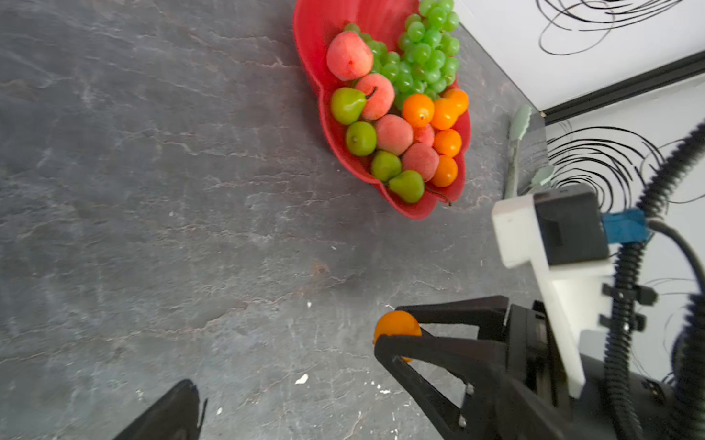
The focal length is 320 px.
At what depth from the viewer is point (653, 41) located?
0.607m

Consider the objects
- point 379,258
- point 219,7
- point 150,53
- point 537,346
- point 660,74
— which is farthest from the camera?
point 660,74

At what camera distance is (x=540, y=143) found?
0.736m

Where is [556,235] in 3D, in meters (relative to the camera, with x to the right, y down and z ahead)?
(0.097, 0.007, 0.155)

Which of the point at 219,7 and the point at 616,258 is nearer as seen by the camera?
the point at 616,258

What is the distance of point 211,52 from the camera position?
0.244 metres

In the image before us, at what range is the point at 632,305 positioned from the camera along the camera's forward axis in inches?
6.31

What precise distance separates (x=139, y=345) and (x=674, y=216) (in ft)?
2.851

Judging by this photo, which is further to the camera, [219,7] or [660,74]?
[660,74]

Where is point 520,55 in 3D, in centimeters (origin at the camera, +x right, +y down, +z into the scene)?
(34.7, -31.9, 65.7)

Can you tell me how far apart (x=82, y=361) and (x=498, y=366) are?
0.218 m

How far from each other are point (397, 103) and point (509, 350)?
0.259 metres

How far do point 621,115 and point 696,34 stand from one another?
16.8 cm

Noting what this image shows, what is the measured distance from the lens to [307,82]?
30.4 cm

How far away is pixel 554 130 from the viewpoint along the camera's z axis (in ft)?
2.690

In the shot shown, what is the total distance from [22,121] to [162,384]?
158 mm

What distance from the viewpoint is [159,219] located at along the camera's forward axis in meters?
0.206

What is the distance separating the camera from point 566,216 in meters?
0.151

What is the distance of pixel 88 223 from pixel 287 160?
143 millimetres

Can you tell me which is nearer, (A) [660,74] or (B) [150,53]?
(B) [150,53]

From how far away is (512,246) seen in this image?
16.5 cm

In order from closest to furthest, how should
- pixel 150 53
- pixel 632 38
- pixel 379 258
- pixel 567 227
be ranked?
pixel 567 227
pixel 150 53
pixel 379 258
pixel 632 38

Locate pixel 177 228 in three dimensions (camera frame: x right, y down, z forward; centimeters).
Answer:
(-11.6, 0.5, 21.2)
